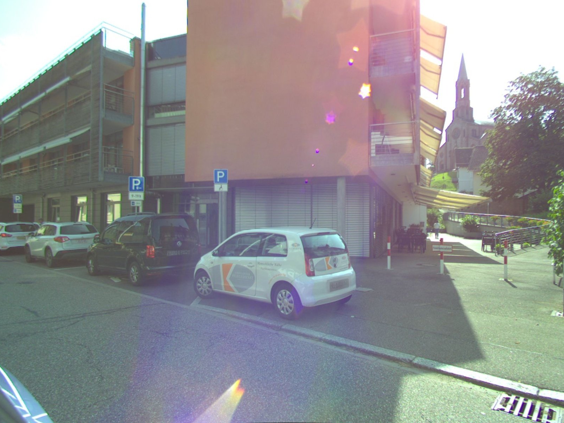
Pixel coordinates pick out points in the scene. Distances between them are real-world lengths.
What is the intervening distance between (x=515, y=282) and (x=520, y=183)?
1324 inches

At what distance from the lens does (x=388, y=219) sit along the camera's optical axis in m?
18.8

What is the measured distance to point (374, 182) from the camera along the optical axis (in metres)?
13.8

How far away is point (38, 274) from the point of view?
11052 mm

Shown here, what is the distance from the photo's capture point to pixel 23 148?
2434cm

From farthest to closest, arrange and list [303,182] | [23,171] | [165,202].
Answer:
[23,171] → [165,202] → [303,182]

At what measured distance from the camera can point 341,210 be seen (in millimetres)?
12064

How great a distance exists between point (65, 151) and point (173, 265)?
1951 centimetres

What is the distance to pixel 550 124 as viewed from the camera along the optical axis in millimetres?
36264

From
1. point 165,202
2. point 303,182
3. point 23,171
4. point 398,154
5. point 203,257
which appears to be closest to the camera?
point 203,257

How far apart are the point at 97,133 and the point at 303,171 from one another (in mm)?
10798

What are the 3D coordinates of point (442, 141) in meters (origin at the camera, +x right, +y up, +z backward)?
(7.18, 3.04, -15.52)

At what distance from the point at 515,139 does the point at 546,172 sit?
16.0ft

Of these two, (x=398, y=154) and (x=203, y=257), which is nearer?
(x=203, y=257)

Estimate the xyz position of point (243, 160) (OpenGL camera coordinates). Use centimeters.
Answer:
(-143, 186, -1323)

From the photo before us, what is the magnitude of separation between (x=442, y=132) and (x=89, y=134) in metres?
18.4

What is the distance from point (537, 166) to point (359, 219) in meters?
32.5

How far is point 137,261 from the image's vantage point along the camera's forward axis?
9434 mm

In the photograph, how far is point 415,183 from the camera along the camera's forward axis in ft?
53.0

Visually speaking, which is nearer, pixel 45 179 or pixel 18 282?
pixel 18 282

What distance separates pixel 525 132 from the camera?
38.6 meters

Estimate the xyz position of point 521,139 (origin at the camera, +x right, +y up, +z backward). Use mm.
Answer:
(25294, 7347, -36480)
